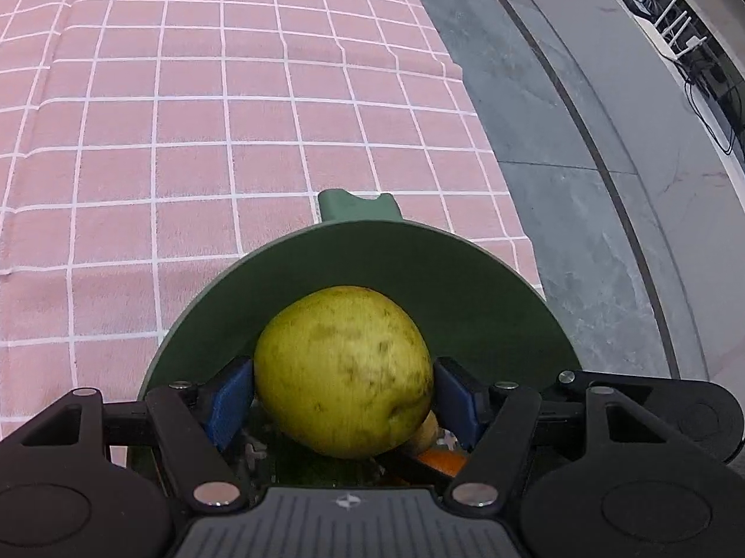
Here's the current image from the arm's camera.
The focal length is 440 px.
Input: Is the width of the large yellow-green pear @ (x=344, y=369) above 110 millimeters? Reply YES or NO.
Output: NO
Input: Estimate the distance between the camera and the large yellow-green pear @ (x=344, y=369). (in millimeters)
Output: 125
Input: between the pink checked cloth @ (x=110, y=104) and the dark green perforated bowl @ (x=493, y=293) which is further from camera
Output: pink checked cloth
